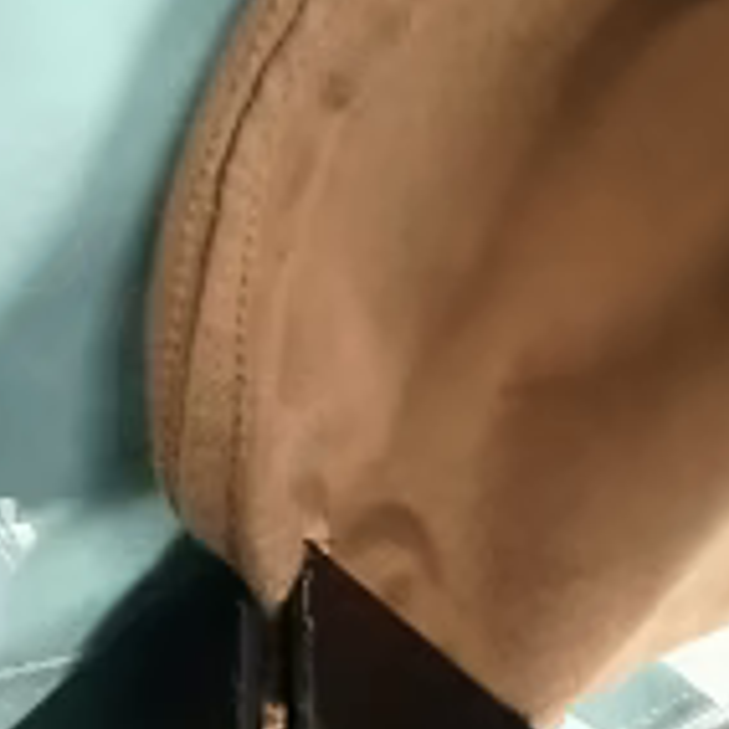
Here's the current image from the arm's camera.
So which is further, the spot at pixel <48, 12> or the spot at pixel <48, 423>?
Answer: The spot at pixel <48, 423>
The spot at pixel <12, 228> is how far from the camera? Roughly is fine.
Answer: Roughly 13 cm
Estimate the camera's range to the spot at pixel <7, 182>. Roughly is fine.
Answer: Roughly 12 cm
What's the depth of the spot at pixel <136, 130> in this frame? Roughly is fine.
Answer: Roughly 13 cm
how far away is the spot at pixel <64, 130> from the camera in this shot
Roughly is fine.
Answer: Roughly 13 cm
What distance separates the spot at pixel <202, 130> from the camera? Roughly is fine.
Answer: Roughly 14 cm
